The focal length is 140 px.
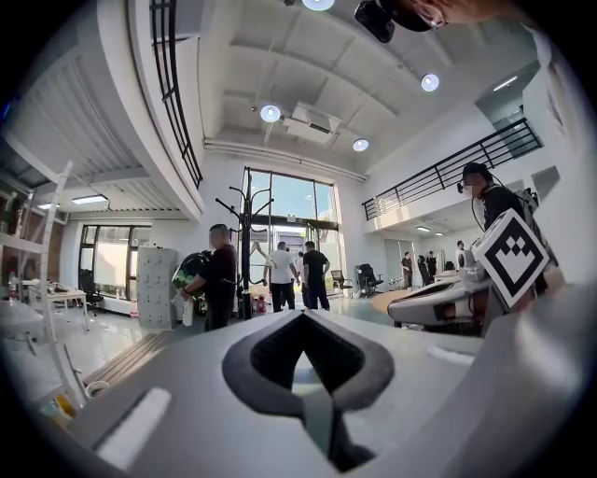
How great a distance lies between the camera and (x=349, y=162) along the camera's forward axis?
5282 millimetres

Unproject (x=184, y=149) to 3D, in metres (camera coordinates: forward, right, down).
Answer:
(2.035, -2.296, -1.753)

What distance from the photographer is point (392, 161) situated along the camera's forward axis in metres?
4.090

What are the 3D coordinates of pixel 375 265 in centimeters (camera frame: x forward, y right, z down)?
(501.2, 288.9, 105.1)

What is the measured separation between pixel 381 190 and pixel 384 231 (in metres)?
1.663

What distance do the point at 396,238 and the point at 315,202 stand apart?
373.9 cm

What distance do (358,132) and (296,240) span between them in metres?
4.470

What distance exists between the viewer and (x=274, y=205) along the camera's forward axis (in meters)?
4.332

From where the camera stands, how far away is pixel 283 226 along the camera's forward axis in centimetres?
435.9

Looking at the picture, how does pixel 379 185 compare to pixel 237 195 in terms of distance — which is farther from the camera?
pixel 379 185

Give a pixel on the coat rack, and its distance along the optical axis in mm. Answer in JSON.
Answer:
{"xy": [247, 251], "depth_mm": 798}

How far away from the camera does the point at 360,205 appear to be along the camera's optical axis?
17.554 feet

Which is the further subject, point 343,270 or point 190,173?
point 343,270

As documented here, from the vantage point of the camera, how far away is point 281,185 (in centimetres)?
458.0

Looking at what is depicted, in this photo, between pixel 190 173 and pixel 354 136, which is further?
pixel 354 136

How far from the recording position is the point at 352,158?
213.25 inches

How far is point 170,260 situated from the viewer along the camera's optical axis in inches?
95.24

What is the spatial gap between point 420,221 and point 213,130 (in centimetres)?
690.6
